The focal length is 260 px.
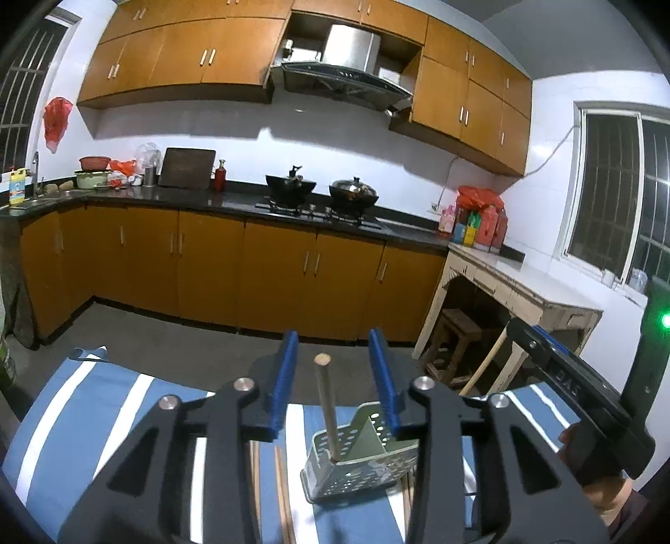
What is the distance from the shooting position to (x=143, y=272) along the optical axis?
1213 millimetres

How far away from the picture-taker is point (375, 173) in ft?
5.83

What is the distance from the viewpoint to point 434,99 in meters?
1.29

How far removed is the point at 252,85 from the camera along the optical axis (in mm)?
1144

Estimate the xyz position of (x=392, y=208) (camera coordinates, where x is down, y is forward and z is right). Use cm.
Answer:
(-49.4, 188.6, 44.3)

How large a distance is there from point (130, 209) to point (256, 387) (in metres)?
1.53

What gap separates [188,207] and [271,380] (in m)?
1.33

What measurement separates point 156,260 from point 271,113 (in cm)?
122.9

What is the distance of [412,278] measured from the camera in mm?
1481

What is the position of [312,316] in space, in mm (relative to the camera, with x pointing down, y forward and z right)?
(255, 1486, -128)

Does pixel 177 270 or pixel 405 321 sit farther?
pixel 405 321

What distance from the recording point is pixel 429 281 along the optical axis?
1508 millimetres

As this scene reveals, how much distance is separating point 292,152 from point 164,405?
5.966 ft

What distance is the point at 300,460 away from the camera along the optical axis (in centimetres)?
28.2

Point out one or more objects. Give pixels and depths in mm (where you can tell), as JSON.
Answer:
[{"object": "blue-and-white striped cloth", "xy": [104, 401]}, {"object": "grey-green perforated utensil holder", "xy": [356, 465], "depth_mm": 177}, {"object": "wooden chopstick", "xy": [325, 401]}]

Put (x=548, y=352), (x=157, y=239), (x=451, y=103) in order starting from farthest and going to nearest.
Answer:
(x=451, y=103)
(x=157, y=239)
(x=548, y=352)

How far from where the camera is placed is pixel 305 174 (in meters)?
1.71
